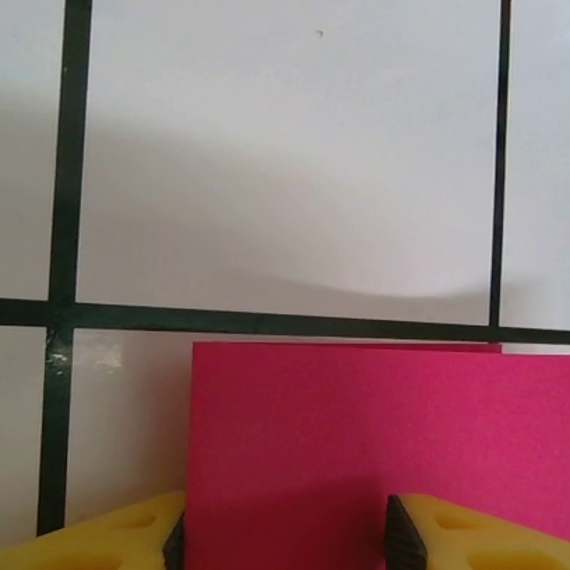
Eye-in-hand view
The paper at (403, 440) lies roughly 2.3cm from the fingertips.
